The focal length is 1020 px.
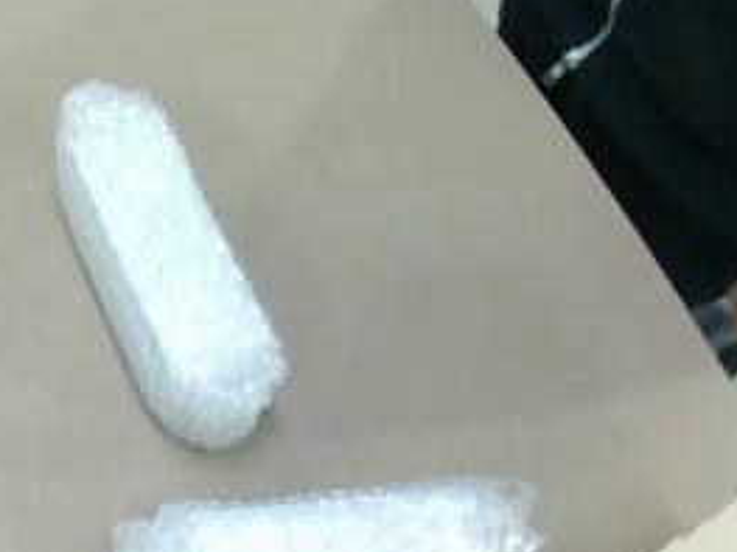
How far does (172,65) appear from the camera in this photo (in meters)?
0.578

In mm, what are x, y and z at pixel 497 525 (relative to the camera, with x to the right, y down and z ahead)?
(55, 103, 415)

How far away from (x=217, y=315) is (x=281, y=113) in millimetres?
189

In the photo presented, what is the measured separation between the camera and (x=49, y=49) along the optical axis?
563 millimetres

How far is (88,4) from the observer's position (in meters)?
0.585

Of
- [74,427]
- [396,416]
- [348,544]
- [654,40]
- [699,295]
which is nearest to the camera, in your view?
[348,544]

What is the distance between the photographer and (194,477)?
47.1cm

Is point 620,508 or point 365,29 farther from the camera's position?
point 365,29

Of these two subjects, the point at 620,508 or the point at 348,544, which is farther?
the point at 620,508

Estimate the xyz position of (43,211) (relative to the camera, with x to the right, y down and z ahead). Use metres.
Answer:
(-0.169, -0.035, 0.514)

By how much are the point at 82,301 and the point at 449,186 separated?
220 mm

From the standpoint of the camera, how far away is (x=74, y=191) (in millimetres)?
466

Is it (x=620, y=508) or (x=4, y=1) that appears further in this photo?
(x=4, y=1)

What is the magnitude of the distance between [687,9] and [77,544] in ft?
1.510

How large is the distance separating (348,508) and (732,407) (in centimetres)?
27.8

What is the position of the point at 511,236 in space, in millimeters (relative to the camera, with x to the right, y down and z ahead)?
(82, -23, 582)

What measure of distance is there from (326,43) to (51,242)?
0.703ft

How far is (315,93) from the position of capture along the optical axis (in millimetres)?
594

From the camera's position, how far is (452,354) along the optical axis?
53.7 centimetres

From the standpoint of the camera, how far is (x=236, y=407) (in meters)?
0.429

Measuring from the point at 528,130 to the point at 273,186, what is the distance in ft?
0.557

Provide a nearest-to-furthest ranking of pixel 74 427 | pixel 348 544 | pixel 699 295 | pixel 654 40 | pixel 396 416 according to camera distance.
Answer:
pixel 348 544
pixel 74 427
pixel 396 416
pixel 654 40
pixel 699 295

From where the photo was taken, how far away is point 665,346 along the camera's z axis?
1.892ft
